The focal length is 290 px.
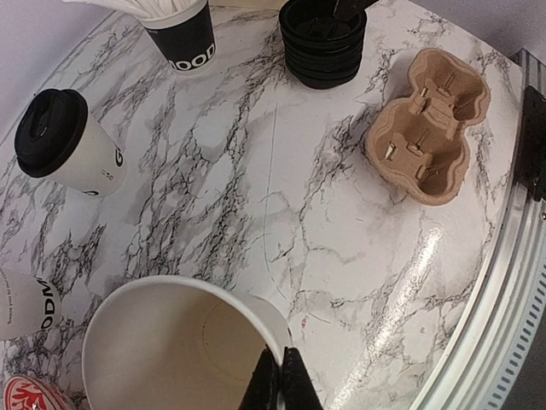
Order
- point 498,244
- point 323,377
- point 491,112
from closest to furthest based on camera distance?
point 323,377 < point 498,244 < point 491,112

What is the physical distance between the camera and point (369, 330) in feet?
0.816

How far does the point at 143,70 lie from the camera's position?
34.4cm

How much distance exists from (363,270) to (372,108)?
7.24 inches

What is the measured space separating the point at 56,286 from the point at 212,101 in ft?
0.975

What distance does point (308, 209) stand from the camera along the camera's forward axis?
0.282 m

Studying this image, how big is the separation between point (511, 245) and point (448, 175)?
0.446ft

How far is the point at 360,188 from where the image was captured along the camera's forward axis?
285 millimetres

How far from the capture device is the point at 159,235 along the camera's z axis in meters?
0.281

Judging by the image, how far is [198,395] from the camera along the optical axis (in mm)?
132

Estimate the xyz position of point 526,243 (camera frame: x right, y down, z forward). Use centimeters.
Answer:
(30.5, 3.9, 26.1)

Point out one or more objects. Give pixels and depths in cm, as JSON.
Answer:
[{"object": "brown cardboard cup tray", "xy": [426, 120], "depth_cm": 26.0}, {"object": "open white cup", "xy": [171, 342], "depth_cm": 14.4}, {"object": "lidded coffee cup", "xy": [64, 145], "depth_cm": 18.9}]

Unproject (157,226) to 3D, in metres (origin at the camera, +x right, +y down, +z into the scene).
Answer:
(-0.127, 0.017, 0.284)

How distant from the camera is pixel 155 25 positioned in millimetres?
238

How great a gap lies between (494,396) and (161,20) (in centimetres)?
54.8

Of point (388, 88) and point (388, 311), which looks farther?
point (388, 88)

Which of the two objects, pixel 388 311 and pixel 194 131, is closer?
pixel 388 311

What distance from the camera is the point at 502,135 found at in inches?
11.73
